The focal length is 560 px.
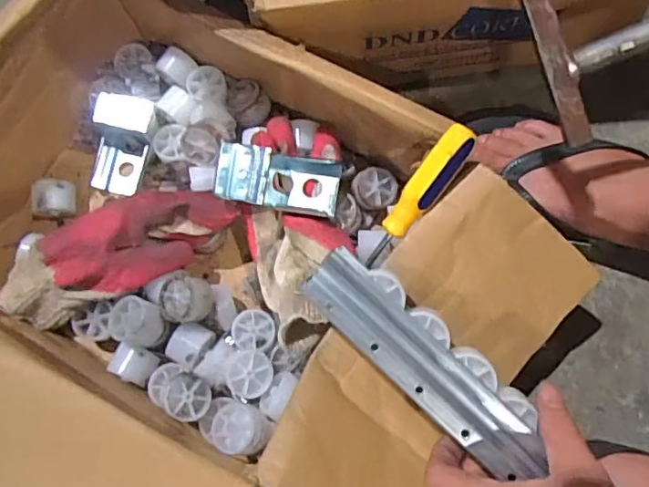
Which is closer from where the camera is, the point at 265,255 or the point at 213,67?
the point at 265,255

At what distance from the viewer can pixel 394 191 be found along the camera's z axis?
478mm

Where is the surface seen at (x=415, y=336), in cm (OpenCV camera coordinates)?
(5.4, 5.5, 33.6)

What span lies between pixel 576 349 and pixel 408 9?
30.5 centimetres

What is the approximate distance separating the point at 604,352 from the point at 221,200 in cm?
33.9

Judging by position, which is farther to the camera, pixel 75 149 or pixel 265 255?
pixel 75 149

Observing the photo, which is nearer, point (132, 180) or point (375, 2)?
point (375, 2)

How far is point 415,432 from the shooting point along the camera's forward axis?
0.400m

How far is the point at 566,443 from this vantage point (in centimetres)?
30.9

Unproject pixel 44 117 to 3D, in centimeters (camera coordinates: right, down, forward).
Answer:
(-24.8, -11.2, 49.8)

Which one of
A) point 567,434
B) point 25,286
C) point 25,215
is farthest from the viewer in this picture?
point 25,215

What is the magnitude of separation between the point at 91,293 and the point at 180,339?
79 mm

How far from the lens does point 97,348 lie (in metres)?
0.477

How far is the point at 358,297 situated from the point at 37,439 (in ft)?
0.690

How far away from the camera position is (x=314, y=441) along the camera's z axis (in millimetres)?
353

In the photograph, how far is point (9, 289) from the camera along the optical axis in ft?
1.467

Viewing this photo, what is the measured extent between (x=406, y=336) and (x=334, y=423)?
0.081 metres

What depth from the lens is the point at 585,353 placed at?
1.531 ft

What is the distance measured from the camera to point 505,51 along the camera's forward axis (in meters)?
0.480

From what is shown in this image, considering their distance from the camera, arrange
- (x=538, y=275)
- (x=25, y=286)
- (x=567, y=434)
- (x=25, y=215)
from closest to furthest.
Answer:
(x=567, y=434), (x=538, y=275), (x=25, y=286), (x=25, y=215)

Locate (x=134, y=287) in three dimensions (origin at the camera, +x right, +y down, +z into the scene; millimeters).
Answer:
(-150, 35, 443)

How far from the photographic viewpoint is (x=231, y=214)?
441 millimetres

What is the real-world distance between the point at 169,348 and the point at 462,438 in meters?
0.240
